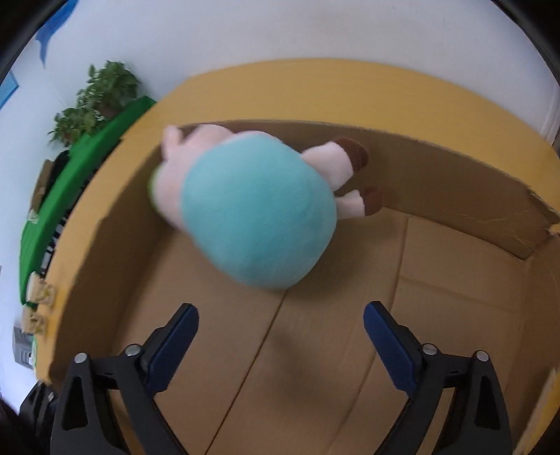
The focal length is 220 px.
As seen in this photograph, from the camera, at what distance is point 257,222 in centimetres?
11.0

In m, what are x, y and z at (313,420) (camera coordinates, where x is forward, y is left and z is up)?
(0.119, -0.024, -0.132)

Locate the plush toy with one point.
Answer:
(252, 210)

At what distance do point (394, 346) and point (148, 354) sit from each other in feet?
0.324

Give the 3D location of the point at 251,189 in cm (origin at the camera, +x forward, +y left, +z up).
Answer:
(10.8, 1.5, 2.8)

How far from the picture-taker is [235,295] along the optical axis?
177mm

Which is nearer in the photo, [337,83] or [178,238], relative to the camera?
[178,238]

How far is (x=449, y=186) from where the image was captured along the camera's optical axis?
0.123 metres

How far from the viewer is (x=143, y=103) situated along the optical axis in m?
0.738

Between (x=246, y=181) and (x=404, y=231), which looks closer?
(x=246, y=181)

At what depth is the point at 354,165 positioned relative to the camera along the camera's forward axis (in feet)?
0.410

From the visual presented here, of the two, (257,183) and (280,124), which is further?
(280,124)

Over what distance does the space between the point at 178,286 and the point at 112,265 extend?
0.080 m

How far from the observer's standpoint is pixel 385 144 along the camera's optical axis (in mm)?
128

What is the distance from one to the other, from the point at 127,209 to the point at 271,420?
0.232 metres

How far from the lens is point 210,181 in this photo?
112 millimetres

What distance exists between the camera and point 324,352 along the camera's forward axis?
0.143m

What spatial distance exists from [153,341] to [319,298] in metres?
0.123
